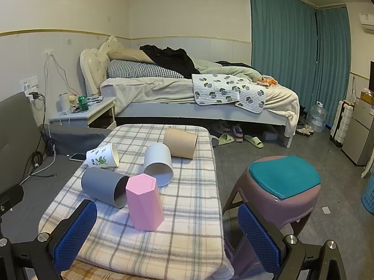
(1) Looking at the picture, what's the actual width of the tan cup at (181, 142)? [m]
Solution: 0.090 m.
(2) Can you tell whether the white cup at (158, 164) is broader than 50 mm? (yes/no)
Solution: Yes.
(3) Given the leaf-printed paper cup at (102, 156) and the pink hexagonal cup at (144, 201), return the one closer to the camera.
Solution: The pink hexagonal cup.
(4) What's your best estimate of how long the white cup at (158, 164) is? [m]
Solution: 0.112 m.
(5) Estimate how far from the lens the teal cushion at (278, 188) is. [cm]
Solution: 42.5 cm.
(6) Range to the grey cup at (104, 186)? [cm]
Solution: 31.5 cm.
